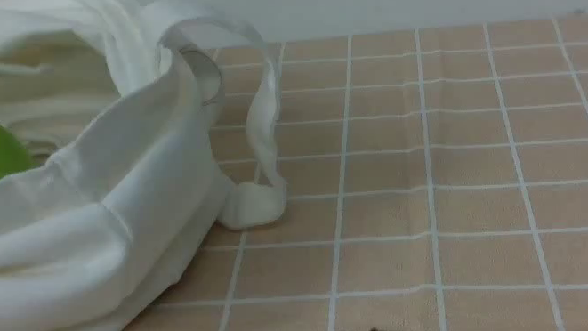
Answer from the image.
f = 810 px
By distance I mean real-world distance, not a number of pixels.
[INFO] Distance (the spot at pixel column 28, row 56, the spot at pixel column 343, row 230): 182 millimeters.
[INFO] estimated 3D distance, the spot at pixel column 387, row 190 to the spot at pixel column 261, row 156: 81 millimeters.
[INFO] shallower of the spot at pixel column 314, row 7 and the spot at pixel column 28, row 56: The spot at pixel column 28, row 56.
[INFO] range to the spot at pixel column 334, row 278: 388 millimeters.
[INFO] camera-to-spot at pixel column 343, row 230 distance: 417 millimeters.
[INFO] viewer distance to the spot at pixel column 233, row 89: 567 millimeters.
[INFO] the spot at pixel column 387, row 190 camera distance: 443 millimeters.
